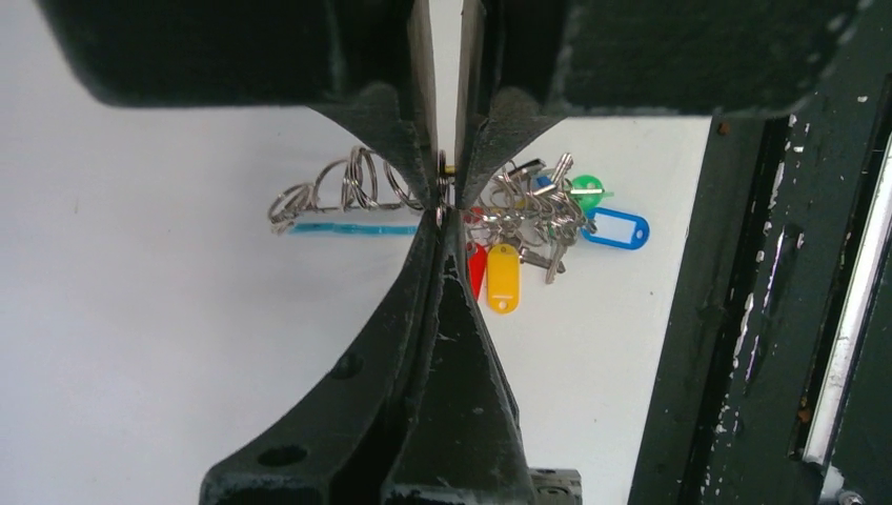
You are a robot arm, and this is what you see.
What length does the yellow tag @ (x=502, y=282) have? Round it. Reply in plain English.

Along its longest axis, the yellow tag @ (x=502, y=282) measures 5 centimeters.

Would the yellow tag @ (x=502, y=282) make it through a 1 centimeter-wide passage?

no

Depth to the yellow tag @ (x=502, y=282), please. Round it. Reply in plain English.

The yellow tag @ (x=502, y=282) has a depth from the camera of 32 centimeters.

